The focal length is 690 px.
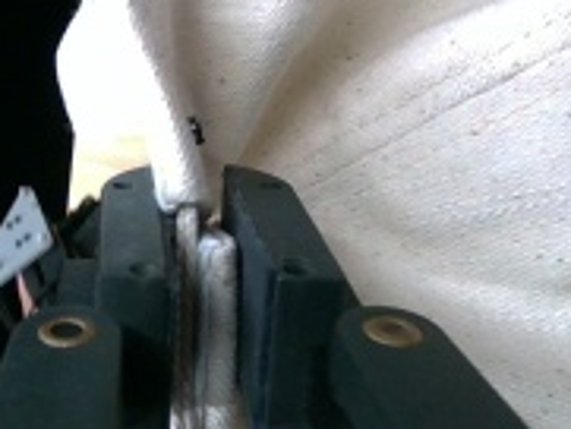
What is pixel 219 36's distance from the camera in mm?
158

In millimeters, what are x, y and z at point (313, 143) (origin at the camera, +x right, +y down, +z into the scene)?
(7, -19, 186)

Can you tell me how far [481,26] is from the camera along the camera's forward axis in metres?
0.19

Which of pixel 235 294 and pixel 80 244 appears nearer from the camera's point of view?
pixel 235 294

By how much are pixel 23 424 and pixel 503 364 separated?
15.8cm

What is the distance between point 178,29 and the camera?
0.14 meters

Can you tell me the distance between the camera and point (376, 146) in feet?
0.62

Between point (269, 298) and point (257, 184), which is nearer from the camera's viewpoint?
point (269, 298)

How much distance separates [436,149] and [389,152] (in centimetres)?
1.2

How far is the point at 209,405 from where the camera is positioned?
0.323ft

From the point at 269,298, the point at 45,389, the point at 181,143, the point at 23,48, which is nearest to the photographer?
the point at 45,389

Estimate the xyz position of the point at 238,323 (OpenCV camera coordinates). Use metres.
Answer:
(-0.007, 0.015, 0.099)

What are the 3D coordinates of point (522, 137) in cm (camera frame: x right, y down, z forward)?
(5.9, -2.0, 19.2)

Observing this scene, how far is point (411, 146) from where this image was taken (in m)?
0.19

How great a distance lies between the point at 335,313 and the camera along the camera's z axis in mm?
87

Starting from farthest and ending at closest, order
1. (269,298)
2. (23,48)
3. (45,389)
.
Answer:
(23,48), (269,298), (45,389)

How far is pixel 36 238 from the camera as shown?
474 mm

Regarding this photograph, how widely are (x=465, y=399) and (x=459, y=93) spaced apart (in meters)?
0.13

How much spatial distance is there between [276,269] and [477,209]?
120 millimetres

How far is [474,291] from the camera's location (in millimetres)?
197

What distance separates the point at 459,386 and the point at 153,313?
0.04m

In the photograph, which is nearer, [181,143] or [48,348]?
[48,348]

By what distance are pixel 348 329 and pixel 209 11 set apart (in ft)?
0.33
